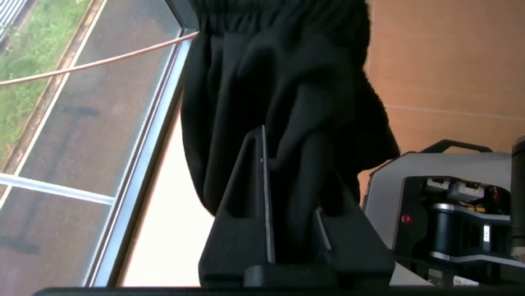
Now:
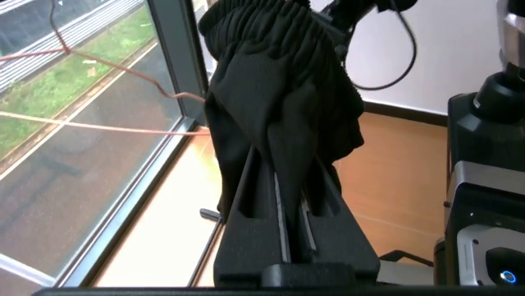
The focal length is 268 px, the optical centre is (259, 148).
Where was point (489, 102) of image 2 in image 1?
out of view
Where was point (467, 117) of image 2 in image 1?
out of view
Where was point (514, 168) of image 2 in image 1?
out of view
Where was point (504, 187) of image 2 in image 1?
out of view
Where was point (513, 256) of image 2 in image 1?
out of view
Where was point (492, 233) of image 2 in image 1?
out of view
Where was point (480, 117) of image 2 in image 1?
out of view
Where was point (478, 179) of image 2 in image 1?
out of view
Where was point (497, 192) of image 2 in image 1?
out of view
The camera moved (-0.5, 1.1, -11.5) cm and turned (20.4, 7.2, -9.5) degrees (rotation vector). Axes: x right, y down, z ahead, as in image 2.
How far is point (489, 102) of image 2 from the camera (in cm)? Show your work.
In image 1: out of view, so can't triangulate
Estimated depth ≈ 55.6 cm
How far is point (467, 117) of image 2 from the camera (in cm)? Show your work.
In image 1: out of view, so can't triangulate
Estimated depth ≈ 58.7 cm
